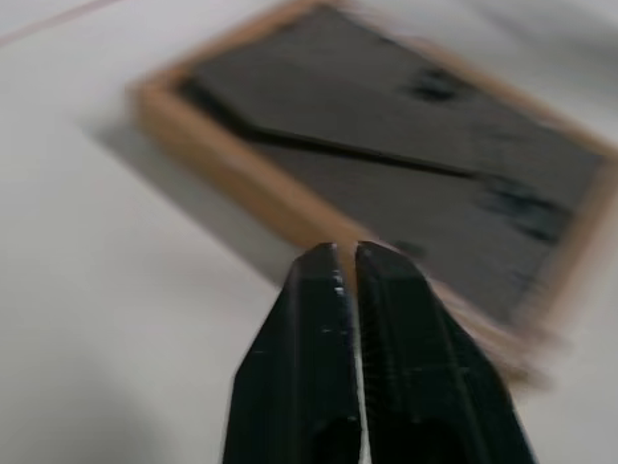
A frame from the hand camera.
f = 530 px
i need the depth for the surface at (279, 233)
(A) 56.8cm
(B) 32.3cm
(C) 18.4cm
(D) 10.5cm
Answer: C
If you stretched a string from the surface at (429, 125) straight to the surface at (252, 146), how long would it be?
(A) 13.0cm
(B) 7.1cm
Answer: B
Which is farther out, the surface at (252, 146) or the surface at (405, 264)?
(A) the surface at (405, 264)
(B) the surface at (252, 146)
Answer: B
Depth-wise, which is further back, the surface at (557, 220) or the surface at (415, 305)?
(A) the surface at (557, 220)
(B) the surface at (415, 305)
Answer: A
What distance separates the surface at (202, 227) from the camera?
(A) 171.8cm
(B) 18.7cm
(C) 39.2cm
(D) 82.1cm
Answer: B
